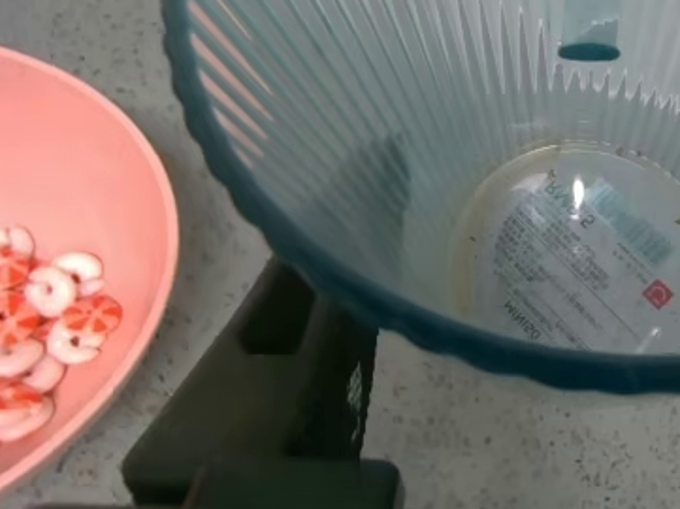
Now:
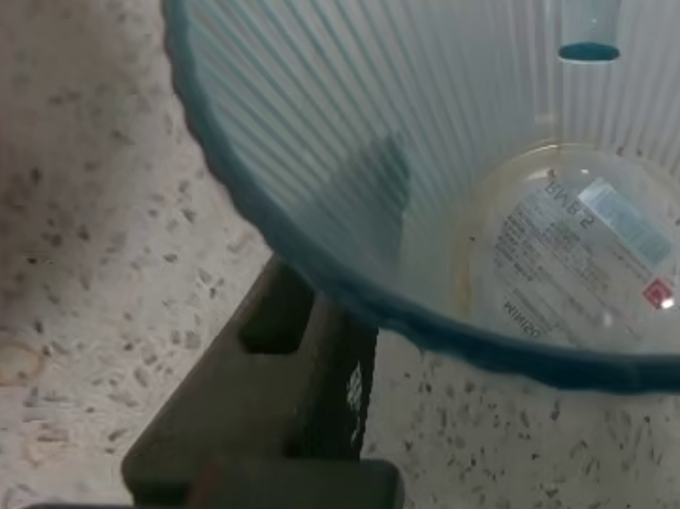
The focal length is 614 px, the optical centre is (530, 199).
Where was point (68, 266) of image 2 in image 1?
[178, 340]
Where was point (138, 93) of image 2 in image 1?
[217, 227]
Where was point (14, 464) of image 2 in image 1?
hidden
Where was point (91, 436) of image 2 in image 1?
hidden
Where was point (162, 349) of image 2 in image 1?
hidden
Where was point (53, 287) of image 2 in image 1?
[169, 353]
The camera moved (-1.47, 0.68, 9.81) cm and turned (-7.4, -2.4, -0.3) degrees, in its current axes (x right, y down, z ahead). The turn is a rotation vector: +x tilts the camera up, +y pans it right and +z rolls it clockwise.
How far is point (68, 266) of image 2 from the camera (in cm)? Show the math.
Same point in image 1: (178, 340)
Lens distortion: small
Corrected for the turn = (178, 340) rotated by (7.4, 2.4, 0.3) degrees = (218, 255)
Parallax in x = 218 - 68 = 150 px
Pixels from centre = 218 - 530 = -312 px
Depth = (focal length · move right - pixels from centre · move ahead) / parallax = (614 · (-1.47) - (-312) · 9.81) / 150 = (-902.58 - (-3060.72)) / 150 = 2158.14 / 150 = 14.4 cm
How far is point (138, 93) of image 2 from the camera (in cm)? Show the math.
Same point in image 1: (217, 227)
Lens distortion: small
Corrected for the turn = (217, 227) rotated by (7.4, 2.4, 0.3) degrees = (248, 146)
Parallax in x = 248 - 138 = 110 px
Pixels from centre = 248 - 530 = -282 px
Depth = (focal length · move right - pixels from centre · move ahead) / parallax = (614 · (-1.47) - (-282) · 9.81) / 110 = (-902.58 - (-2766.42)) / 110 = 1863.84 / 110 = 16.9 cm
